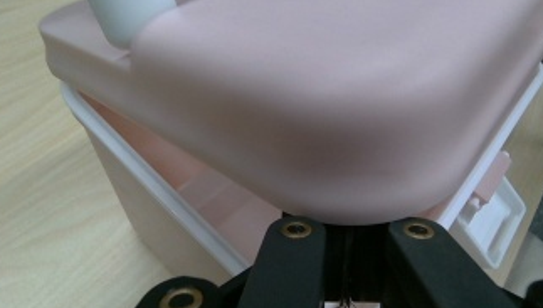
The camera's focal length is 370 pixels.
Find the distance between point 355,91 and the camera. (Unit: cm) 6.7 centimeters
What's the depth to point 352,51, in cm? 7.4 centimeters
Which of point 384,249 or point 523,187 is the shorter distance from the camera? point 384,249
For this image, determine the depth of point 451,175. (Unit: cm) 8.0 centimeters
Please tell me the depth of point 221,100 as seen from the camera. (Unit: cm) 8.0 centimeters
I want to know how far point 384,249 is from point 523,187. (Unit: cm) 31.5 centimeters
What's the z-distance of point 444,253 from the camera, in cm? 6.3 centimeters
